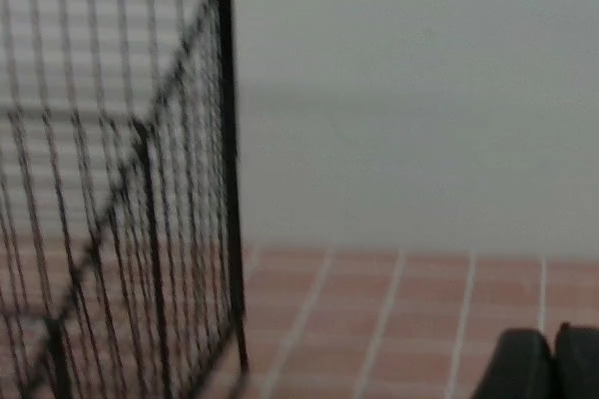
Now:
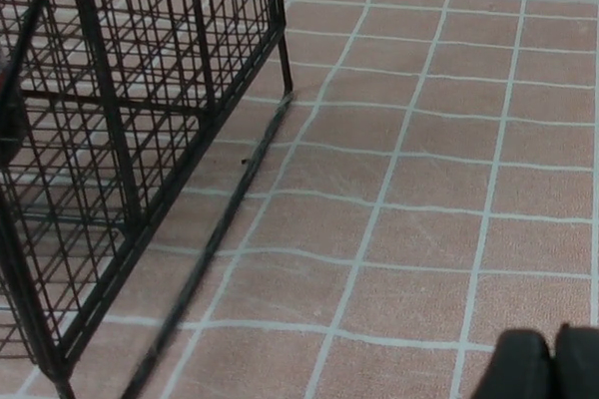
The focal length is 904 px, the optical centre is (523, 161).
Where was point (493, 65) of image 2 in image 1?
[442, 327]
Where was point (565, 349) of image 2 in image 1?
on the gripper
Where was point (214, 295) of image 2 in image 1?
out of view
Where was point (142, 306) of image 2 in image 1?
out of view
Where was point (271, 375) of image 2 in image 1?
out of view
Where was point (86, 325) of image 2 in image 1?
out of view
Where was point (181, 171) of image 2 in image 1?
out of view
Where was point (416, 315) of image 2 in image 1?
out of view
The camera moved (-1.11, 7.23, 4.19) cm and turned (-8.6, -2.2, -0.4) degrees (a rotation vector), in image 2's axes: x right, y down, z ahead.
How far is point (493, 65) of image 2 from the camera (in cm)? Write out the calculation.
In image 1: (442, 327)
Lens distortion: small
Corrected for the turn = (442, 327) rotated by (8.6, 2.2, 0.4) degrees = (477, 189)
Parallax in y = 189 - 65 = 124 px
Pixels from centre = 189 - 161 = 28 px
Depth = (focal length * move down - pixels from centre * move ahead) / parallax = (904 * 7.23 - 28 * 4.19) / 124 = (6535.92 - 117.32) / 124 = 6418.6 / 124 = 51.8 cm
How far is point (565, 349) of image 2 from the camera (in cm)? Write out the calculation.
In image 1: it moves with the camera, so can't triangulate
Estimated depth ~ 10.6 cm
